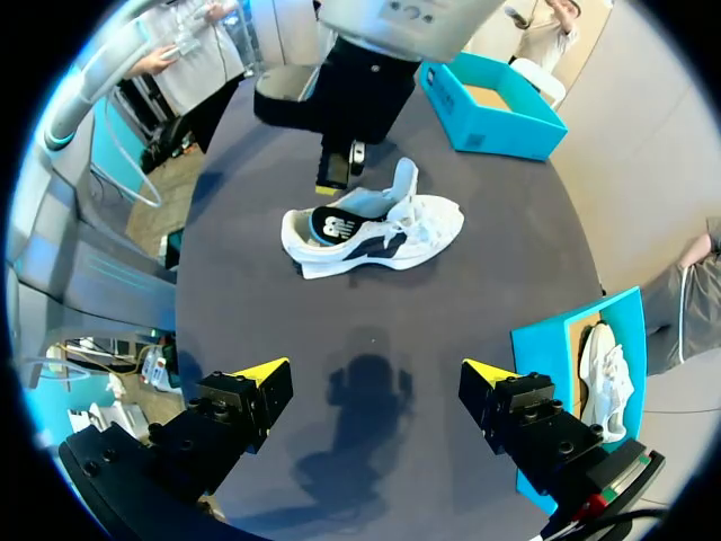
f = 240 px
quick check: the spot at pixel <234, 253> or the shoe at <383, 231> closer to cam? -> Closer: the shoe at <383, 231>
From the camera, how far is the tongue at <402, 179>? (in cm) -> Roughly 27.8 cm from the viewpoint.
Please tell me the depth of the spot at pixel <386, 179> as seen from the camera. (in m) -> I'd say 0.442 m.
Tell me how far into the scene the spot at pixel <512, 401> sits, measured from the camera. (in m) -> 0.064 m.
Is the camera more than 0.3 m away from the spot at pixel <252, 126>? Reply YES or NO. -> YES
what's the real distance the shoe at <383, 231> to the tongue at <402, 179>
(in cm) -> That's roughly 7.4 cm.
